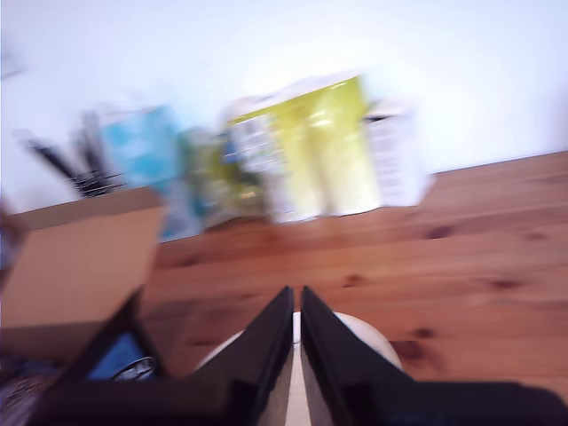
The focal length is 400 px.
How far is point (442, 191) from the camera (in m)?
0.654
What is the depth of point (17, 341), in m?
0.467
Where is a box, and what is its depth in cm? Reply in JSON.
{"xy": [85, 252], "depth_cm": 47.2}
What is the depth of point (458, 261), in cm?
47.2
